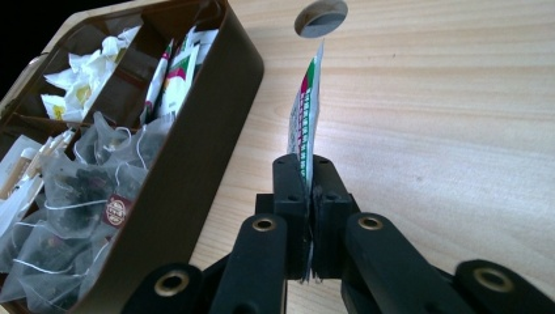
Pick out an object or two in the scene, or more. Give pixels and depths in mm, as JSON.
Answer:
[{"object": "brown box", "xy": [216, 131], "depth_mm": 210}, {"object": "sachet", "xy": [308, 124], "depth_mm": 91}]

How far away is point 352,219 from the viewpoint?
7.2 centimetres

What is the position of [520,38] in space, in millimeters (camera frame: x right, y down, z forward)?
(153, -74, 177)

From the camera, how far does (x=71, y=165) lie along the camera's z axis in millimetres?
196

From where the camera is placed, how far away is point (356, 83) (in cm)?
21.2

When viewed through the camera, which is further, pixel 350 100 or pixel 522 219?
pixel 350 100

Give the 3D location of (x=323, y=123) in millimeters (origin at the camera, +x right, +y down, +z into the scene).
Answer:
(34, -24, 208)

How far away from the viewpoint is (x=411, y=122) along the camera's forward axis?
0.182 metres

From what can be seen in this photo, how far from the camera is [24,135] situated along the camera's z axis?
30.5 cm

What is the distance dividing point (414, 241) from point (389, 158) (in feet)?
0.167

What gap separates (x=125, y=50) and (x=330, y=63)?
0.200 m

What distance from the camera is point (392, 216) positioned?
16.3 centimetres

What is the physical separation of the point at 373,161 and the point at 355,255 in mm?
126

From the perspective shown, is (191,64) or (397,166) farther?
(191,64)

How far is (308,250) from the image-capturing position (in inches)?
3.26

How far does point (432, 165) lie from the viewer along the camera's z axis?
0.545 ft

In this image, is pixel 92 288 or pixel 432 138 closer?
pixel 92 288

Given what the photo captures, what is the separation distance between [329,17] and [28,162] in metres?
0.330
